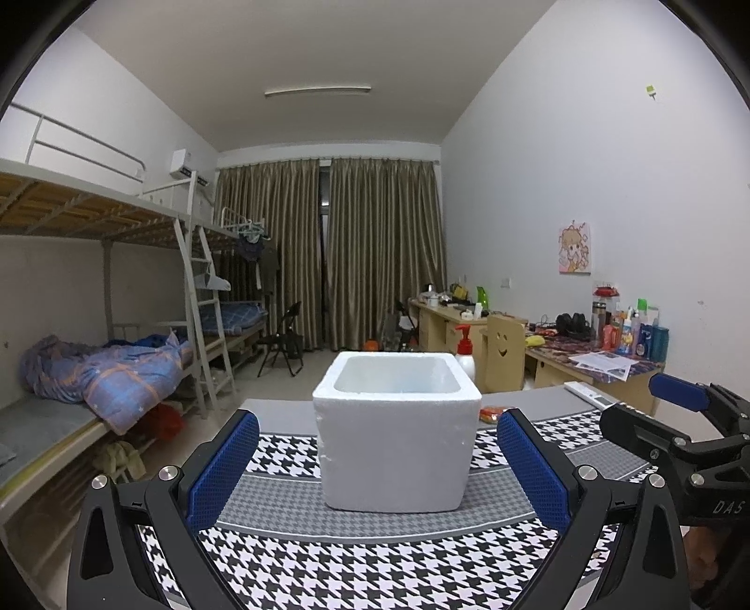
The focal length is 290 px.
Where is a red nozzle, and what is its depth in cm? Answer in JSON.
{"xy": [464, 346], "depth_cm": 48.5}
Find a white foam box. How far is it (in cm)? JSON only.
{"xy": [397, 418], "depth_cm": 27.7}
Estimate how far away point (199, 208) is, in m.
3.18
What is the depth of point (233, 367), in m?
2.82
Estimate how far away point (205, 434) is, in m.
1.65
